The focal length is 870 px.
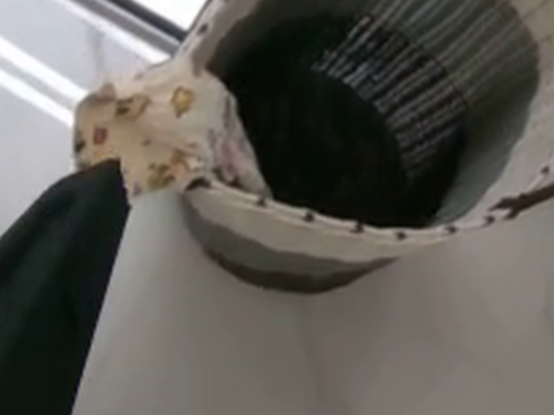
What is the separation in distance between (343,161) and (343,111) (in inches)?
2.89

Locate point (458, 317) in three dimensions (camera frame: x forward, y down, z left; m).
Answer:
(1.229, 0.158, -0.264)

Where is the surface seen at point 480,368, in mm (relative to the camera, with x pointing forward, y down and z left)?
(1219, 231, -293)

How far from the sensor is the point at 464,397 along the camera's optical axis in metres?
1.203

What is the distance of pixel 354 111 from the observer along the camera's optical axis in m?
1.209

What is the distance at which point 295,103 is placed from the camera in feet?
3.882

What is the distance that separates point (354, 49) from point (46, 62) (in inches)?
15.54

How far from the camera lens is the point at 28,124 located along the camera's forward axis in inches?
43.92

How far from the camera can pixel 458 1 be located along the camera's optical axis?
1.031 meters

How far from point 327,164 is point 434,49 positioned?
0.693ft

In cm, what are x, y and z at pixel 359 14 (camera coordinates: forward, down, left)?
(110.2, -24.6, -10.8)

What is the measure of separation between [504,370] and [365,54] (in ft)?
1.622

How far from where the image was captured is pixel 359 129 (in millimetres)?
1207

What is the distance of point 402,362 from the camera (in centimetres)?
119.0

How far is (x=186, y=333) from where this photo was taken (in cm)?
111.5

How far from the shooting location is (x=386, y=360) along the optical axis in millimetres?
1183

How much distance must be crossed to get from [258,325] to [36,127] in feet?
1.225

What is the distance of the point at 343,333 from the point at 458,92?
1.177ft
